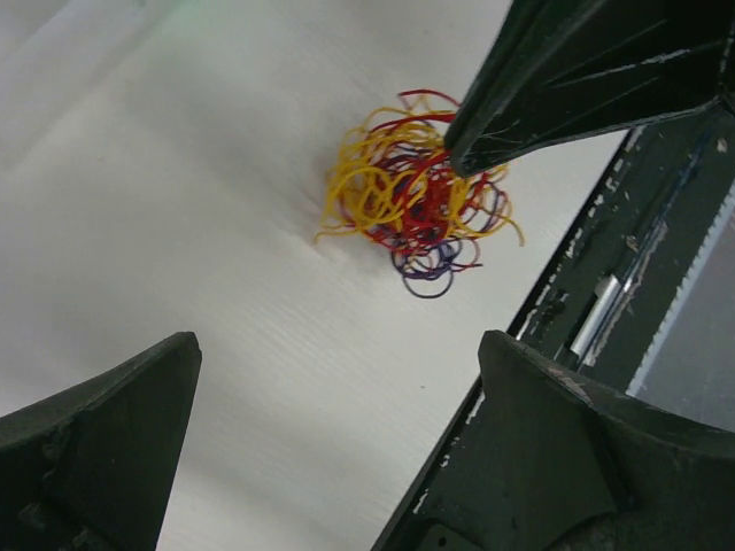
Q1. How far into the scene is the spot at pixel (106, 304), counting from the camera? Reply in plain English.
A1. About 25.3 cm from the camera.

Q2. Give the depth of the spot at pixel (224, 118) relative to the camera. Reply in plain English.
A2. I'd estimate 27.5 cm.

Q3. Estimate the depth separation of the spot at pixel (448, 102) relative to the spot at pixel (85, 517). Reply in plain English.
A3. Something like 25.2 cm.

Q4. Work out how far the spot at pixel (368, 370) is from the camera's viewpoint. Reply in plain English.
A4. Around 31.5 cm.

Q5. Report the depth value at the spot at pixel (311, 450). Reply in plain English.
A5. Around 30.1 cm.

